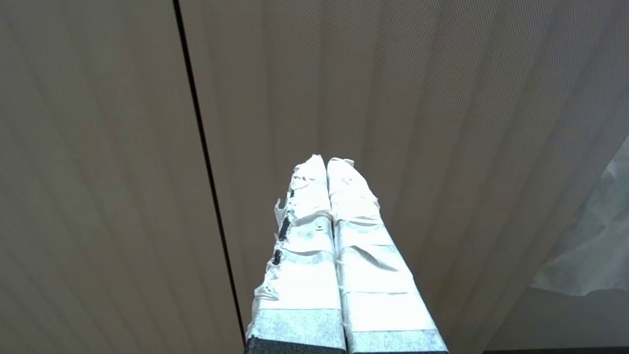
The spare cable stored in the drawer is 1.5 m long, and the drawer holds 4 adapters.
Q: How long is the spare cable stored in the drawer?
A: The spare cable is 1.5 m long.
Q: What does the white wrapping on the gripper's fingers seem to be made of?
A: Tape
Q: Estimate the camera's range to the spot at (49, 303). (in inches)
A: 20.3 inches
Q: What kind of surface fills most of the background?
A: Brownish ribbed panels
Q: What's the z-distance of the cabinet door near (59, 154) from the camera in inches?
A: 14.0 inches
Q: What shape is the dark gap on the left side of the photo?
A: It is a long, thin, straight line that runs at a slant.
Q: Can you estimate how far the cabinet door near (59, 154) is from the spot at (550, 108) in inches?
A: 17.8 inches
